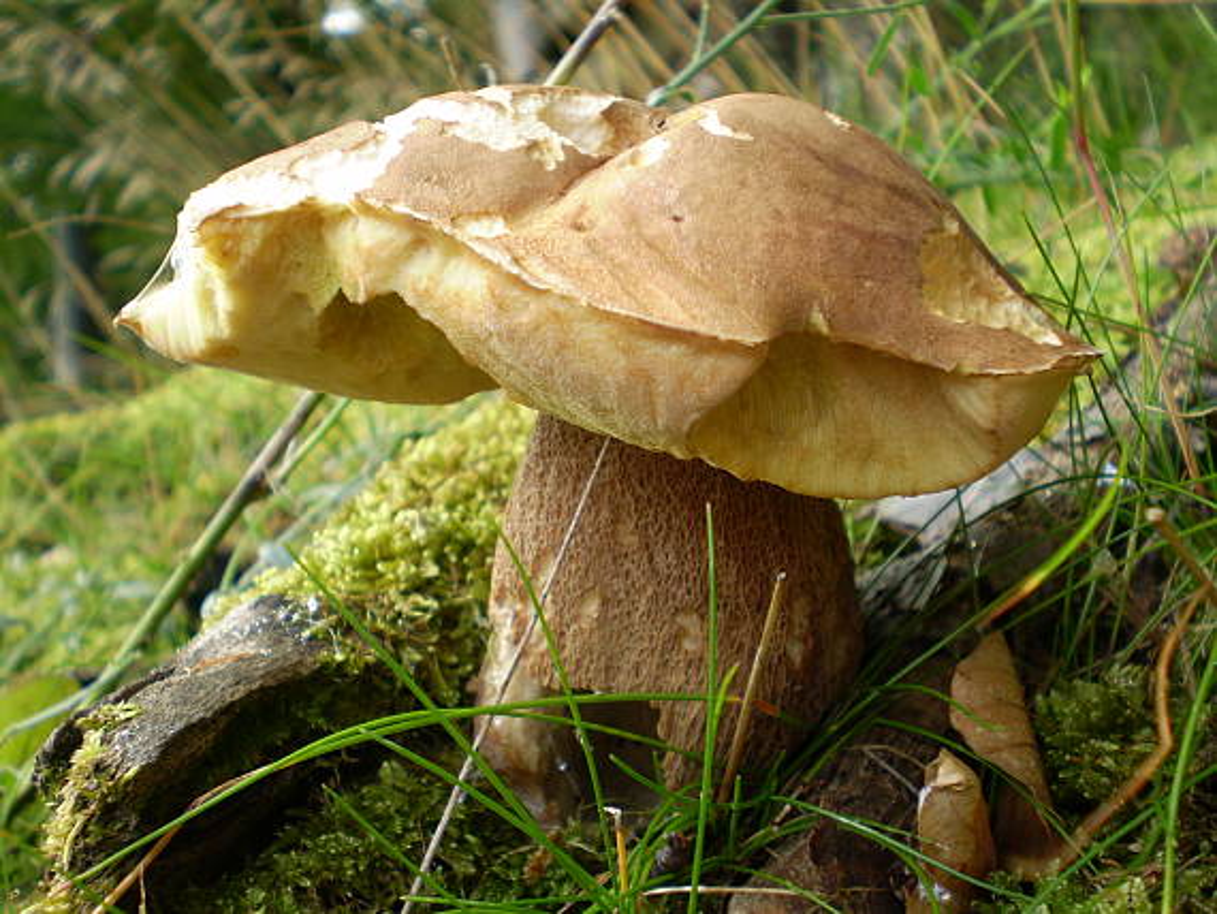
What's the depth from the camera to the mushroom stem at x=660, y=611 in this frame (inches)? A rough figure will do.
8 inches
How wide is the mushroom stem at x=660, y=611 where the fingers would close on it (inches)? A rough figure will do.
2 inches
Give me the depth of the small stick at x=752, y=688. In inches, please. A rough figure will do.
7 inches
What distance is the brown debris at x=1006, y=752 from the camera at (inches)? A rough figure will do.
8 inches
